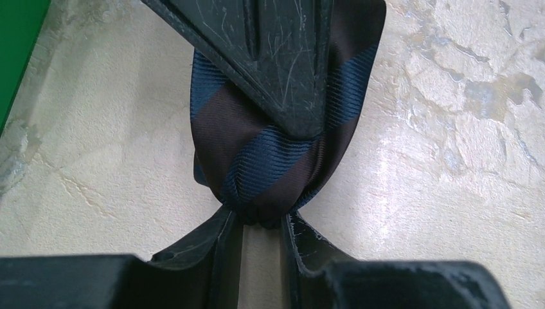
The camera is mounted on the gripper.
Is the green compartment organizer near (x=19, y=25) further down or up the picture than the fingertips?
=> In the picture, the green compartment organizer near (x=19, y=25) appears further up.
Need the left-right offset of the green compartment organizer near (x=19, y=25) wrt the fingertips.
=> For the fingers to line up with the green compartment organizer, the hand should shift 14.7 cm left.
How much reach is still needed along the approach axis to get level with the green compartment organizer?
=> Along the tool axis, the green compartment organizer sits beyond the tool tip by 8.7 cm.
